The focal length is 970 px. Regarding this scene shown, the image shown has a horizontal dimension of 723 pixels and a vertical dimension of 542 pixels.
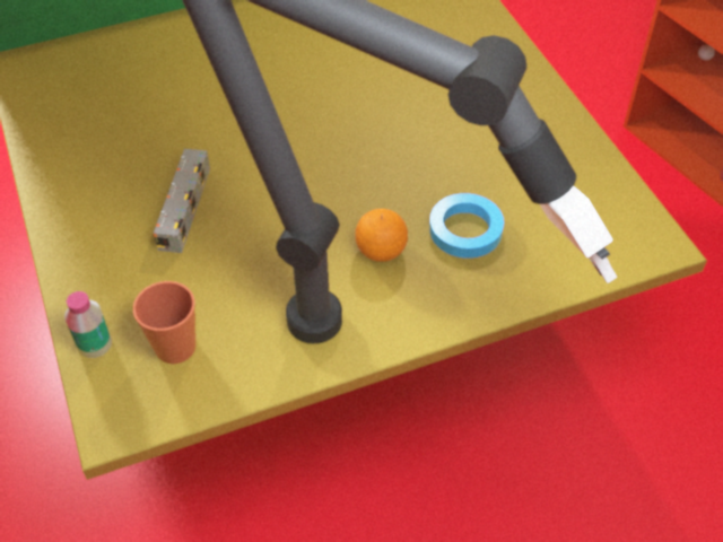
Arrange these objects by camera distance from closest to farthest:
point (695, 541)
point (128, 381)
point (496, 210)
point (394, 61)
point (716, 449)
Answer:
point (394, 61) → point (128, 381) → point (496, 210) → point (695, 541) → point (716, 449)

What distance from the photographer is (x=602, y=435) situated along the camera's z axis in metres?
2.063

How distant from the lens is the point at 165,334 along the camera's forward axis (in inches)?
52.06

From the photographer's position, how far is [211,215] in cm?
157.7

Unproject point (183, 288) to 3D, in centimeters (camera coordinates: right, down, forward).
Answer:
(-24.8, 2.4, 135.9)

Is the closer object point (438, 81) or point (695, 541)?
point (438, 81)

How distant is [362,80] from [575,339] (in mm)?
825

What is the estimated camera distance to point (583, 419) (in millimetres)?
2087

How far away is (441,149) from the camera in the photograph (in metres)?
1.667

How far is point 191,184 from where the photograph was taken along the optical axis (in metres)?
1.560

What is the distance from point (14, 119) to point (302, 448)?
871 millimetres

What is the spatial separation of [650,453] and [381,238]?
3.018 feet

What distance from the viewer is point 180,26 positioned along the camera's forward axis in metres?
1.885

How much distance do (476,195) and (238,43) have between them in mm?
607

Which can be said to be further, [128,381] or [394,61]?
[128,381]

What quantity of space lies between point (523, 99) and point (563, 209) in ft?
0.400

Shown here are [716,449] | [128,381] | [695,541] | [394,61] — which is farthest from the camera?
[716,449]

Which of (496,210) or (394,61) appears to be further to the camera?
(496,210)

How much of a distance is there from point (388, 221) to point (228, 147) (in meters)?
0.367

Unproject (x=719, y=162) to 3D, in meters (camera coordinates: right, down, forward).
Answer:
(0.936, -0.285, 2.551)

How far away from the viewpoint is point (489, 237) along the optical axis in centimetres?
151.1

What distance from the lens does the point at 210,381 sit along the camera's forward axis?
138.0cm

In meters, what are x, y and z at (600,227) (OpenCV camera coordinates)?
(0.251, -0.046, 1.023)
